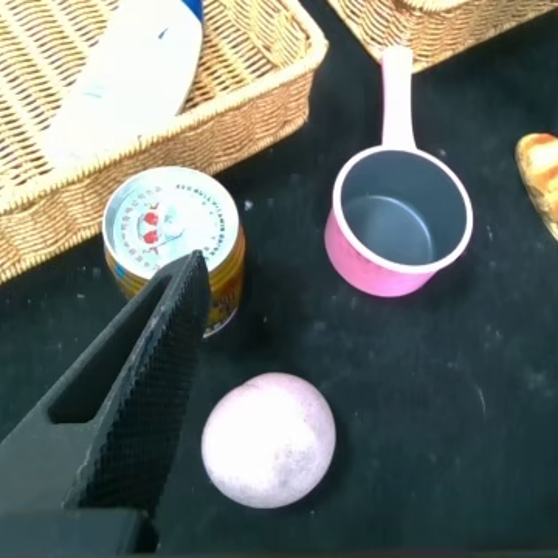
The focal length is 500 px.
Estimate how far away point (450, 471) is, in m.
0.303
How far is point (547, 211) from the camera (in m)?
0.380
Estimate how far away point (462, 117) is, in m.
0.415
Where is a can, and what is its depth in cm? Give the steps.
Pixel: (171, 211)
Edge pixels: (107, 205), (242, 275)
Size in pixels = sqrt((242 - 107)^2 + (275 - 205)^2) = 152 px
Physical size: about 6.9 cm
Depth = focal length * physical size / size in pixels = 500 * 6.9 / 152 = 22.7 cm
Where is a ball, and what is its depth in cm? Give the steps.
Pixel: (267, 439)
Edge pixels: (207, 473), (331, 411)
Size in pixels = sqrt((331 - 207)^2 + (473 - 411)^2) = 139 px
Physical size: about 6.7 cm
Depth = focal length * physical size / size in pixels = 500 * 6.7 / 139 = 24.1 cm
